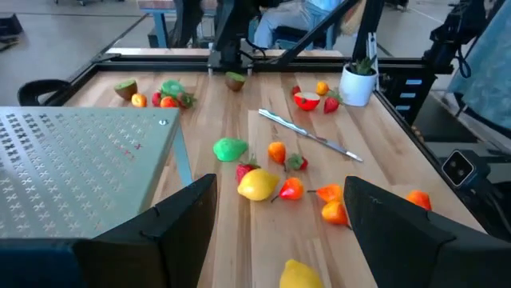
[INFO] range to the silver knife from gripper tips (centimetres): 38.8
[INFO] gripper lateral delta to the yellow lemon near x=259, y=181 (centimetres): 0.7 left
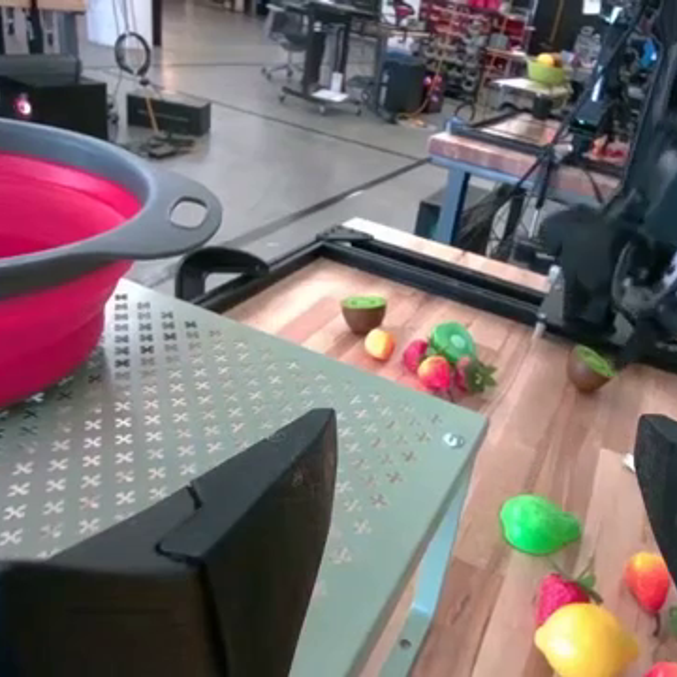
[INFO] range to the yellow lemon near x=587, y=647 from gripper tips (centimetres): 28.2
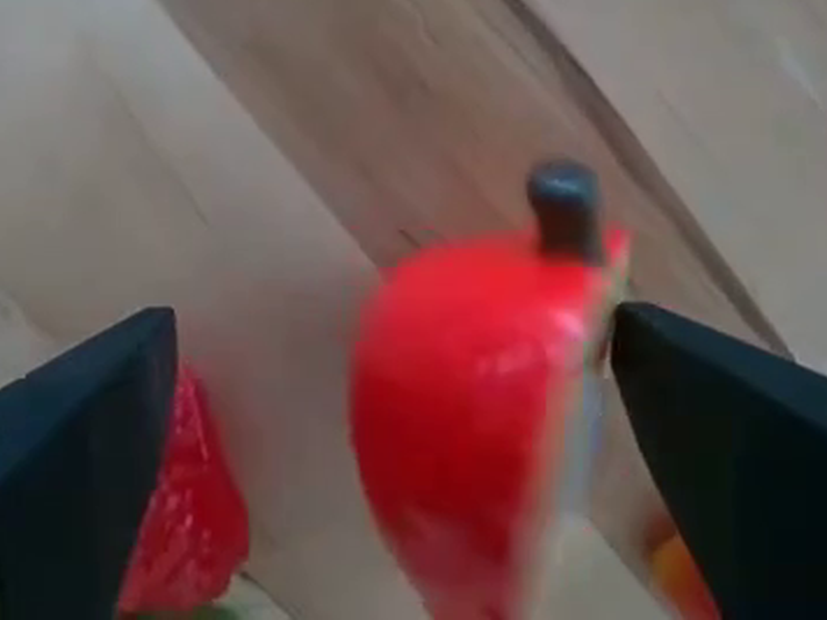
[INFO] range to the strawberry near x=191, y=551 from gripper tips (centimetres): 4.6
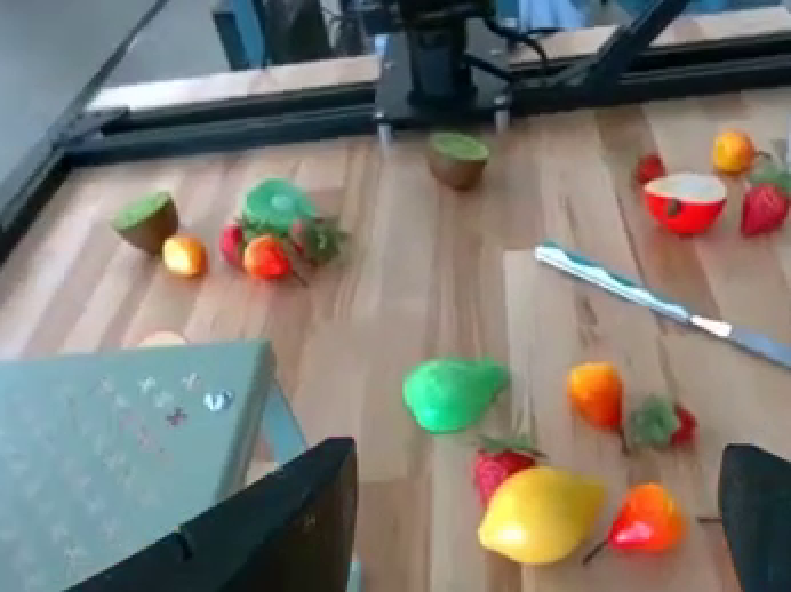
[INFO] range to the silver knife from gripper tips (centimetres): 41.2
